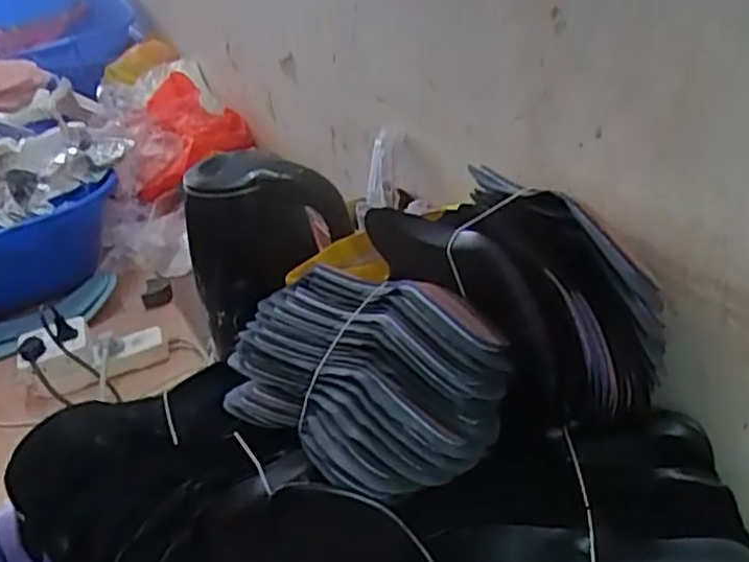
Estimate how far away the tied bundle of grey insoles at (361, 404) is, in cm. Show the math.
Endpoints: (227, 361), (511, 363)
True size ≈ 24.8 cm
Apparent size = sqrt((511 - 227)^2 + (363 - 361)^2) = 284 px
Focal length ≈ 710 px
Distance = focal length * true size / apparent size = 710 * 24.8 / 284 = 62.0 cm
